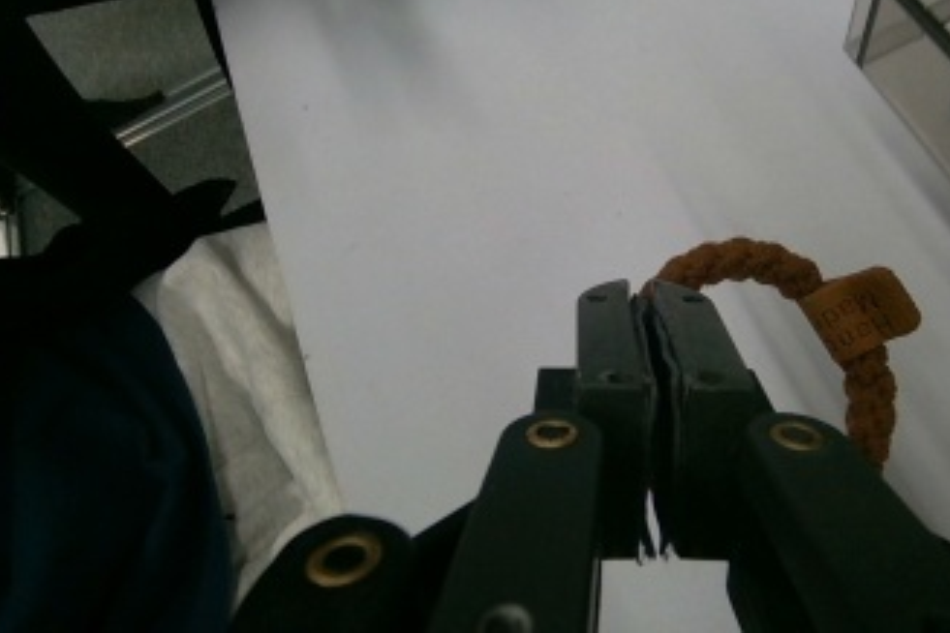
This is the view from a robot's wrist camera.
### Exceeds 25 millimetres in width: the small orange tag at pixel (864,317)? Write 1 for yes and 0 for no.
0

